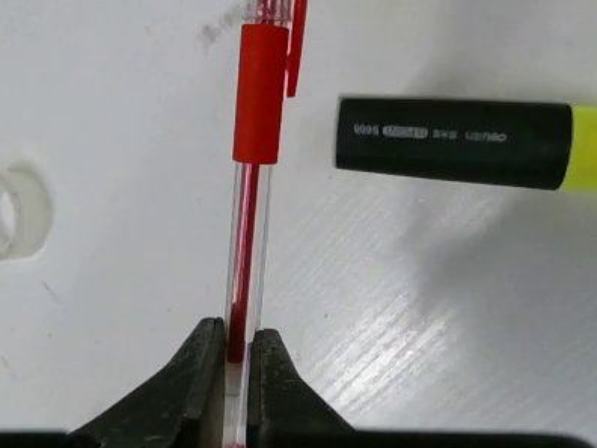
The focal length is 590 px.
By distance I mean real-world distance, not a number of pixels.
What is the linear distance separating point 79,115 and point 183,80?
0.226ft

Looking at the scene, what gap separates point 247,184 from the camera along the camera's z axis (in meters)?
0.135

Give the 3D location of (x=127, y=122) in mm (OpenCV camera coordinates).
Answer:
(-86, -50, 297)

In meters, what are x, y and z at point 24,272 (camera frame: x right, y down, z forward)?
(-0.160, 0.028, 0.335)

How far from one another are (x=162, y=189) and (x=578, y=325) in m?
0.190

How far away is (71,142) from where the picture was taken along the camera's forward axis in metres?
0.314

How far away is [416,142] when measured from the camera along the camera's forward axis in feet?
0.656

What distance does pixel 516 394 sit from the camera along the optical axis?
0.728ft

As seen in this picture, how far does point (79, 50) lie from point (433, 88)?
0.186 m

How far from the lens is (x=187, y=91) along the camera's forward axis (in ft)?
0.920

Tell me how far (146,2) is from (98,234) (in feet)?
0.388

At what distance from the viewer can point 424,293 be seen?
235 millimetres

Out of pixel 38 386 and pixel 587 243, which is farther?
pixel 38 386

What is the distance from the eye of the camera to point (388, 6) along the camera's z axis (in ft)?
0.782

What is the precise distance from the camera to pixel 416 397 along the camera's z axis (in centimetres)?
23.8

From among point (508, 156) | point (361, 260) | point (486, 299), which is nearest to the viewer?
point (508, 156)

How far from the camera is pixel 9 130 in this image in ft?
1.098

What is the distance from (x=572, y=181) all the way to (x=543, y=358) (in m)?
0.066

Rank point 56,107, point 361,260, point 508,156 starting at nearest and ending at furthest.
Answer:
point 508,156 → point 361,260 → point 56,107

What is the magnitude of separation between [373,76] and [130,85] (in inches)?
4.93

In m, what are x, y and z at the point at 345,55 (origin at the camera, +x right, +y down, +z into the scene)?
(0.019, -0.068, 0.246)

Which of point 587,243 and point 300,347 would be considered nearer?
point 587,243

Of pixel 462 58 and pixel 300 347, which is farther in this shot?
pixel 300 347
